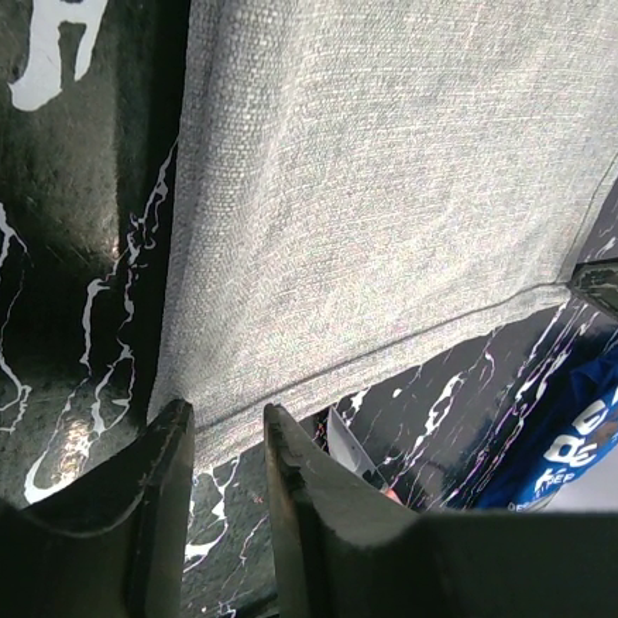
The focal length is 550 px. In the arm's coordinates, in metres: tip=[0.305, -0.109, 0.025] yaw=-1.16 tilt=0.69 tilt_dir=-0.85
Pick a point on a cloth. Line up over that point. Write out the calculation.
Cloth: pixel (397, 168)
Going straight down, the gripper lands at: (205, 390)
Error right in the picture ~ 0.067 m
Error up in the picture ~ 0.051 m
Picture right, in the arm's axes = (cos(yaw), sin(yaw)) = (cos(-1.16), sin(-1.16)) = (0.399, -0.917)
Picture up, in the arm's axes = (-sin(yaw), cos(yaw)) = (0.917, 0.399)
Move = error right * picture right + error up * picture up = 0.067 * (0.399, -0.917) + 0.051 * (0.917, 0.399) = (0.073, -0.041) m
New position = tip + move = (0.305, -0.109) + (0.073, -0.041) = (0.378, -0.150) m
Distance to move = sqrt(0.073**2 + (-0.041)**2) = 0.084 m
Already lined up (within 0.02 m)? 0.084 >= 0.02, so no
